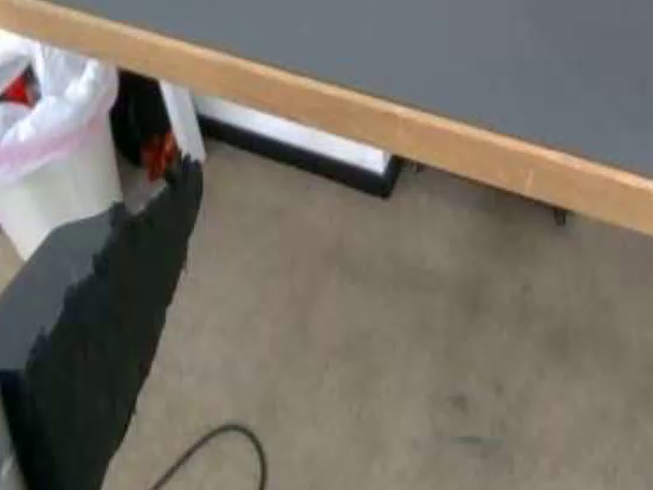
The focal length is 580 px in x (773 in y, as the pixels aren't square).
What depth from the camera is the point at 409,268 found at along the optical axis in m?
1.273

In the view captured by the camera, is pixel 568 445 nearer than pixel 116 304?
No

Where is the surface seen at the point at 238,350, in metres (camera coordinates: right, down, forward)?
(-0.170, 0.155, 1.186)

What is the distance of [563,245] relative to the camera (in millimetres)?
1280

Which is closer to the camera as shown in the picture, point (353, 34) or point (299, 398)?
point (353, 34)

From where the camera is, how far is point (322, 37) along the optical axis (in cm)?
33.7

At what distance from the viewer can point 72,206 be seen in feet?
3.922

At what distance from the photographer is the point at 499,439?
1051 millimetres

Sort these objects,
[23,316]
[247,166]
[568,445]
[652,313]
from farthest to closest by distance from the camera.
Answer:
[247,166] > [652,313] > [568,445] > [23,316]

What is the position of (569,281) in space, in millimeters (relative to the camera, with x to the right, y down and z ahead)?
(539, 61, 1228)

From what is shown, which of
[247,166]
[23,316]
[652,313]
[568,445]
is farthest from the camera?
[247,166]

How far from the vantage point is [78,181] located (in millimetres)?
1197

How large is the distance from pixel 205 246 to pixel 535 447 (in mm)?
768

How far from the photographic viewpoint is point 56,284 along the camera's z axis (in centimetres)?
8.7

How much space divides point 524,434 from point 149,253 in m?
1.064

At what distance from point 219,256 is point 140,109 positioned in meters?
0.354

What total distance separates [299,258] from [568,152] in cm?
104.8

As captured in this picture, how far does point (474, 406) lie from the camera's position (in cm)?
108.8

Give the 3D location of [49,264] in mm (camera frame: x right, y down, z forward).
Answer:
(-41, 2, 91)

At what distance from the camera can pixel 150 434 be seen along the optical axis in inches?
43.32

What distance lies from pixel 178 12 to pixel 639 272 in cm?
119.0

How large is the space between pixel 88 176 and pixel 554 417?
988 mm
